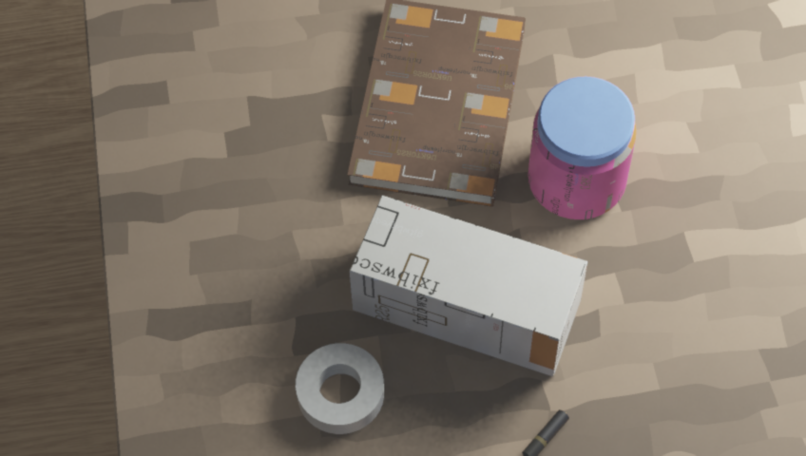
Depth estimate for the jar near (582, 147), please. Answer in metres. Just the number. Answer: 1.33
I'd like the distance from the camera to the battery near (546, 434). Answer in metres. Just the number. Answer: 1.32
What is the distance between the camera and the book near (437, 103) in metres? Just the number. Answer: 1.44
